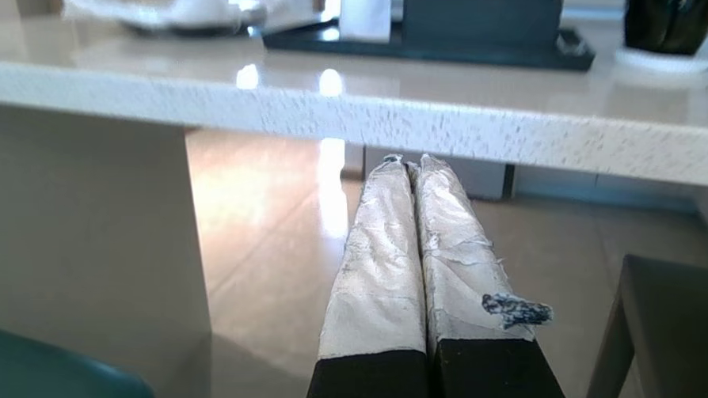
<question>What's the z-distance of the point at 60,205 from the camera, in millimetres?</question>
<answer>roughly 919 mm</answer>
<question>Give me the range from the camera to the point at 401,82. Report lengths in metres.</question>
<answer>roughly 0.442 m</answer>
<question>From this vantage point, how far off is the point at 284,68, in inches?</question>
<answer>roughly 19.4 in</answer>
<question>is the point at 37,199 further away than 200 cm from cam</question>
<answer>no</answer>
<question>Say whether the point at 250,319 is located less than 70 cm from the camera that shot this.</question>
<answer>no</answer>
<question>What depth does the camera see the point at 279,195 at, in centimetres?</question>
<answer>roughly 231.2 cm</answer>
